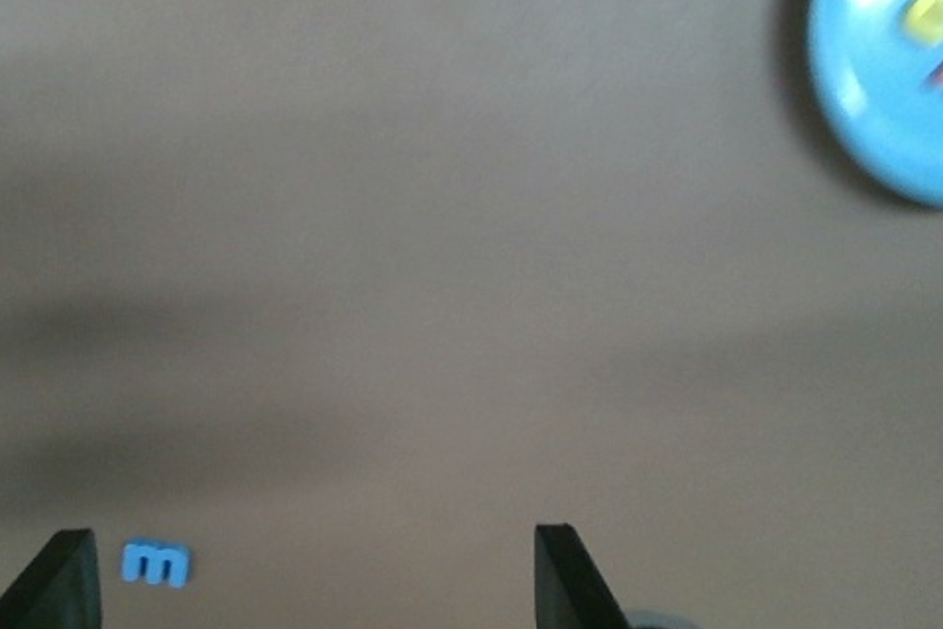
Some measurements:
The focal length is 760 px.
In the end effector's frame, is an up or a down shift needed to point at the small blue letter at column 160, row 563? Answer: down
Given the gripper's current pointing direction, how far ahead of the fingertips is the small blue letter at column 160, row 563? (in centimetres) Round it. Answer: 26 centimetres
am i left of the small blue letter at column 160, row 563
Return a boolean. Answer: false
